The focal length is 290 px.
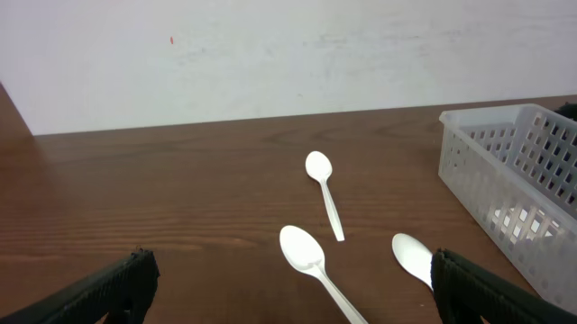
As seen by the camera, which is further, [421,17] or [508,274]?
[421,17]

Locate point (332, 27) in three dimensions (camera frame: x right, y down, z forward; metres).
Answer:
(0.073, -0.238, 0.512)

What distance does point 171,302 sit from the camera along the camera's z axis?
270mm

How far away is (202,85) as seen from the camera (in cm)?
56.5

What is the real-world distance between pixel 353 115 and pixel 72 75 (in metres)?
0.552

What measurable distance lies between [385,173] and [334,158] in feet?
0.264

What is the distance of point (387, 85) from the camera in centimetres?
57.0

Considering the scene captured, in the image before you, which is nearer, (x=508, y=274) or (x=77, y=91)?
(x=508, y=274)

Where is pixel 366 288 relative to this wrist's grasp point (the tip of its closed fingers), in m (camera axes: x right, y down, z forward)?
(0.071, 0.083, 0.174)

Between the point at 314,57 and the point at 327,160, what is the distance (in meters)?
0.224

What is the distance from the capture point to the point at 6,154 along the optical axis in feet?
1.842

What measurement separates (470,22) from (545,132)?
270 mm

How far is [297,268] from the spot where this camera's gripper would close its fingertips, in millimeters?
204

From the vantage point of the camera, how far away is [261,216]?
1.183 ft

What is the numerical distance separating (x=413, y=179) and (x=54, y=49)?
659mm

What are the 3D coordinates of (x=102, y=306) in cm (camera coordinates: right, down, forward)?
(-4.6, 3.5, 7.1)

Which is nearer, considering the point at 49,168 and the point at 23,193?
the point at 23,193

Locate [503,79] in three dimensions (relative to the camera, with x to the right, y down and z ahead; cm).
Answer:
(41.8, -16.4, 56.9)

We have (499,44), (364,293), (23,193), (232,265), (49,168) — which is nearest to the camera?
(364,293)

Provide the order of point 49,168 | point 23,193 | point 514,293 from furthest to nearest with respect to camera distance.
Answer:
1. point 49,168
2. point 23,193
3. point 514,293

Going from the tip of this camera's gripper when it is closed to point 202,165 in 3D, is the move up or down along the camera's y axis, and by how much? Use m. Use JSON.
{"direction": "up", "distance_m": 0.030}

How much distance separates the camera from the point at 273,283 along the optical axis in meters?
0.281

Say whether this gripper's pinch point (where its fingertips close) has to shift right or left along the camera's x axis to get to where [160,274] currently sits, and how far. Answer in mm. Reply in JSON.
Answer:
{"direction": "left", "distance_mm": 132}

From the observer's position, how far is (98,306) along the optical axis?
2.74 inches

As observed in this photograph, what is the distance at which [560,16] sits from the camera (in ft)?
1.671

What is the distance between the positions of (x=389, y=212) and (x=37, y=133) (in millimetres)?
726

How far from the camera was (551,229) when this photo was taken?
0.223 m
